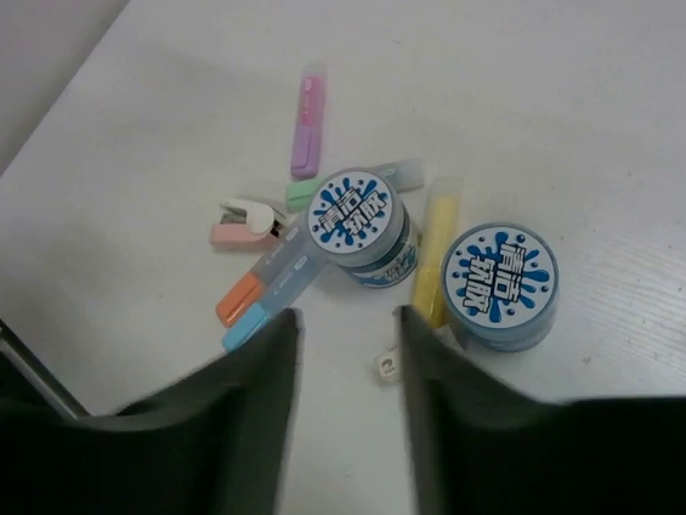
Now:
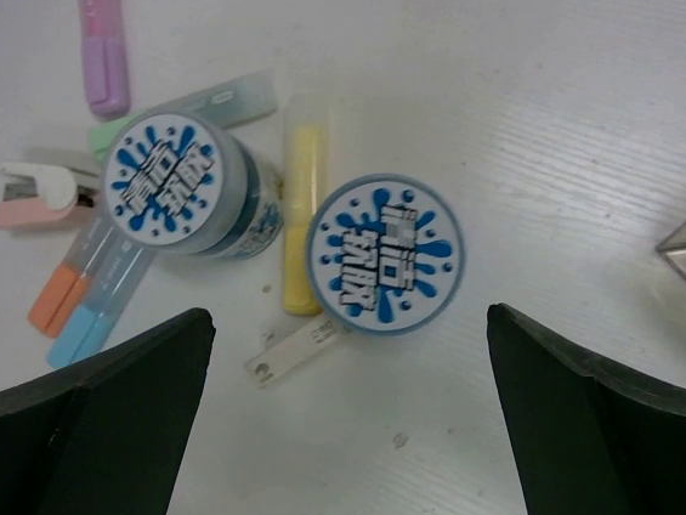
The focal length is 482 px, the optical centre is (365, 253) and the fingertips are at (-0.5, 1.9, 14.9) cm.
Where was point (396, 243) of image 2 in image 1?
[509, 269]
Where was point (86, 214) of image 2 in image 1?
[272, 242]
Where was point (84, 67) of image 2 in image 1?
[294, 144]
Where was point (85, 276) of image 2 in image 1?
[263, 284]
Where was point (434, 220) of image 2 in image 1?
[538, 256]
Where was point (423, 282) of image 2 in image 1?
[525, 297]
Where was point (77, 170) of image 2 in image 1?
[275, 210]
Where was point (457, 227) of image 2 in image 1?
[554, 263]
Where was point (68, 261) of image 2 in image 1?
[254, 271]
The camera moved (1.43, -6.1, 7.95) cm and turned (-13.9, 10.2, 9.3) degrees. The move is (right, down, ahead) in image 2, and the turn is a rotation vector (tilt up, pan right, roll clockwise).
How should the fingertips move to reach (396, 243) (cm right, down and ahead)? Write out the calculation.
Match in image 1: (509, 269)
Lens distortion: small
With the camera's turn undone = (509, 269) rotated by (13.9, -10.2, -9.3) degrees = (413, 136)
Disparity in y = 136 - 243 = -107 px
Pixels from centre = 136 - 253 = -117 px
Depth = (focal length × move down - pixels from centre × move ahead) / disparity = (482 × (-6.1) - (-117) × 7.95) / (-107) = (-2940.2 - (-930.15)) / (-107) = -2010.05 / (-107) = 18.8 cm
Right of the camera = (x - centre x) × depth / focal length = (396 - 365) × 18.8 / 482 = 1.2 cm
Down from the camera = (y - centre y) × depth / focal length = (243 - 253) × 18.8 / 482 = -0.4 cm
From the fingertips = (right, down, depth) - fingertips = (1.2, -0.4, 18.8) - (-0.5, 1.9, 14.9) = (1.7, -2.3, 3.9) cm
Is that point where the fingertips would close? no
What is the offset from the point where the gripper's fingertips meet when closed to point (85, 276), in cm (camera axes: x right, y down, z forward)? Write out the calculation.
Match in image 1: (263, 284)
Lens distortion: small
With the camera's turn undone = (263, 284) rotated by (13.9, -10.2, -9.3) degrees = (164, 189)
Disparity in y = 189 - 276 = -87 px
Pixels from centre = 189 - 253 = -64 px
Depth = (focal length × move down - pixels from centre × move ahead) / disparity = (482 × (-6.1) - (-64) × 7.95) / (-87) = (-2940.2 - (-508.8)) / (-87) = -2431.4 / (-87) = 27.9 cm
Right of the camera ≈ -16.4 cm
Down from the camera ≈ 1.3 cm
From the fingertips = (right, down, depth) - fingertips = (-16.4, 1.3, 27.9) - (-0.5, 1.9, 14.9) = (-15.9, -0.6, 13.0) cm
Is that point where the fingertips would close? no
